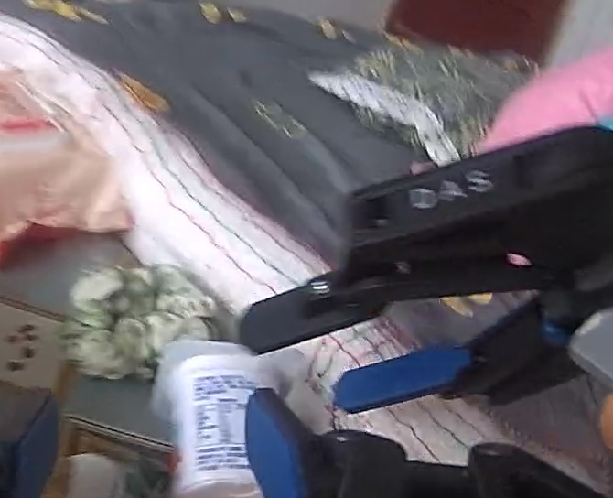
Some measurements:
1. What's the distance from my viewpoint to the point at <386, 350>?
0.344 metres
2. Quick one: the point at <288, 73> or the point at <274, 481>, which is farther out from the camera?
The point at <288, 73>
3. I want to know how far the point at <50, 187> is from the point at <562, 36>.
2.551 metres
4. What depth does the camera see the point at <50, 187> at?
0.402 metres
5. what is distance between the point at <274, 481> and the point at <288, 73>
0.693 metres
